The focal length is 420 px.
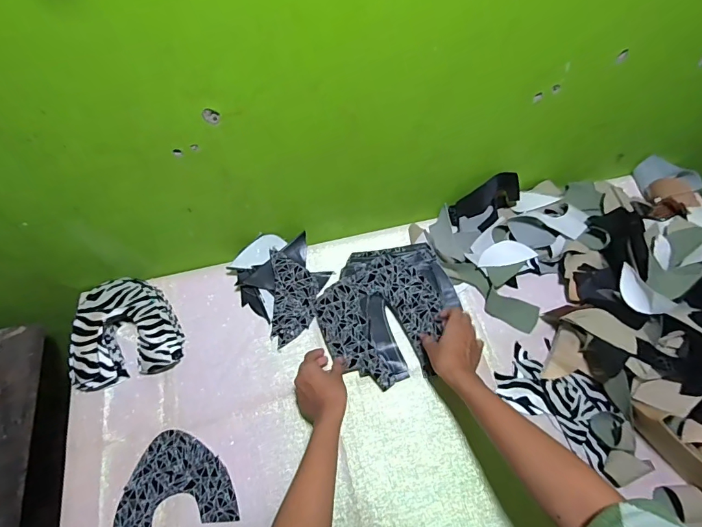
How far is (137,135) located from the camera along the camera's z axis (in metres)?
0.532

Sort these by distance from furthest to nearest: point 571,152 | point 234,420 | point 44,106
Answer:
point 571,152
point 234,420
point 44,106

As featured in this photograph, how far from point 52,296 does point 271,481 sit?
0.527 metres

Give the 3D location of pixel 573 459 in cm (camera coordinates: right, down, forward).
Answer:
(22.4, 19.7, 42.6)

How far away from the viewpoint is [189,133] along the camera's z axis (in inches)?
21.59

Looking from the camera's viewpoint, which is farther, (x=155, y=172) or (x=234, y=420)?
(x=234, y=420)

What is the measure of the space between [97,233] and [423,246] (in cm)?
55.5

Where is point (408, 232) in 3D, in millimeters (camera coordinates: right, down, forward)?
(112, -60, 832)

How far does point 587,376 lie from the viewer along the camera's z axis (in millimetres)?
675

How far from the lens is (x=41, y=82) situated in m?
0.457

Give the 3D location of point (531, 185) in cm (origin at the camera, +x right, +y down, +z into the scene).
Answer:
(34.9, -15.0, 82.4)

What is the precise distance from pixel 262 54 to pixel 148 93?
0.453 feet

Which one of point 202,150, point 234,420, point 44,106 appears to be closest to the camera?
point 44,106

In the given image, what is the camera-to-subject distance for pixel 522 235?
763 millimetres

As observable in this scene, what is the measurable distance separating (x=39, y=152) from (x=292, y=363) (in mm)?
467

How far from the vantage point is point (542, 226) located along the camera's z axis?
0.732m

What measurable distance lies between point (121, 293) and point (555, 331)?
0.751 m

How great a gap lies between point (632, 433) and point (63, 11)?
2.912ft

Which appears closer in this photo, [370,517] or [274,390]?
[370,517]

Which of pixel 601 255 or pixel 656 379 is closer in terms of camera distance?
pixel 656 379

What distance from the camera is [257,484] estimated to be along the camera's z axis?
641mm

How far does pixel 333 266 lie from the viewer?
2.659 ft

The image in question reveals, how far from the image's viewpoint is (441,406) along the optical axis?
0.680 m
